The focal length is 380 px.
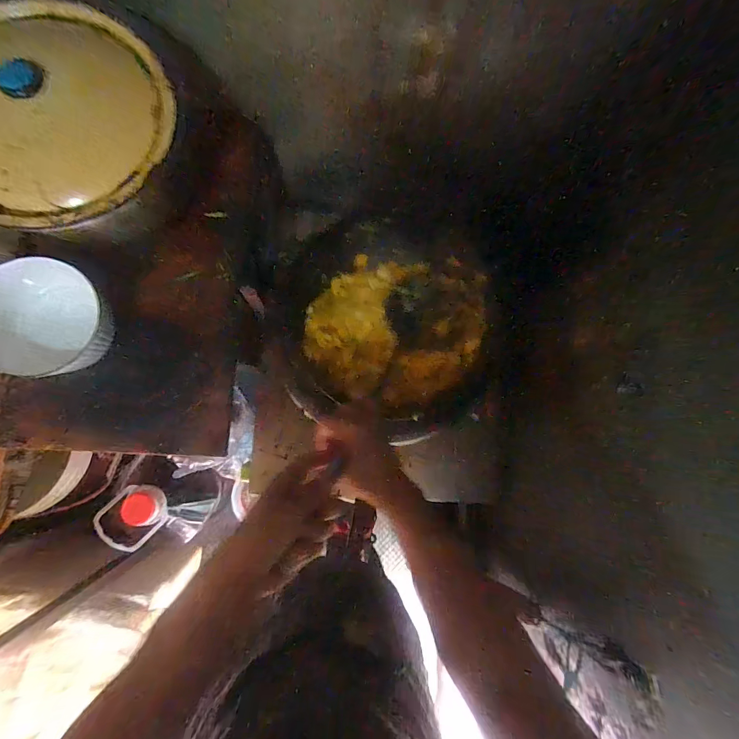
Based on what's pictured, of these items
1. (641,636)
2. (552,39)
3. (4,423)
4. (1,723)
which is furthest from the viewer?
(1,723)

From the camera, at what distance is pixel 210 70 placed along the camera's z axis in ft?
1.808

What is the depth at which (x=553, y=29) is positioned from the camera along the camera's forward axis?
44.1cm

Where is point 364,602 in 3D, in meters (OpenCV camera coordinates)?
(-0.005, 0.233, 0.376)

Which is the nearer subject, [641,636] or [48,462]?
[641,636]

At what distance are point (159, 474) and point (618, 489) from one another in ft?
3.008

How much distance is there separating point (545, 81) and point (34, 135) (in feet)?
1.906

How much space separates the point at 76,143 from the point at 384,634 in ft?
1.981

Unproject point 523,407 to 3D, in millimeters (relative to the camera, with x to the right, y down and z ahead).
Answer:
(220, 55, 538)

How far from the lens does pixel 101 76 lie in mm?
424

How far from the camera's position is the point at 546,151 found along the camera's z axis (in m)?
0.497

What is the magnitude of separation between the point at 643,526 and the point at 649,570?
0.131 ft

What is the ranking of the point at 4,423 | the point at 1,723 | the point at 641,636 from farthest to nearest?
the point at 1,723 > the point at 4,423 > the point at 641,636

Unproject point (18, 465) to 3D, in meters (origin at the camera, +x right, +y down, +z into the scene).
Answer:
(-0.650, 0.178, 0.698)

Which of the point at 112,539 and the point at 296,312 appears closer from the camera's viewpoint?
the point at 296,312

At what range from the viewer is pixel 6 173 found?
38.2 centimetres

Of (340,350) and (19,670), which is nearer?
(340,350)

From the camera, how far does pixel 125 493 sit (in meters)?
0.840

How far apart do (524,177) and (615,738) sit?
2.176 ft

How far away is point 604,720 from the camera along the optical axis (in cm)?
39.7

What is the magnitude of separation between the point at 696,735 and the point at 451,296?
1.787 ft

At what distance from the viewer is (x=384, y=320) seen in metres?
0.619

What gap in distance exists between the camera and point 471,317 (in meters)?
0.610
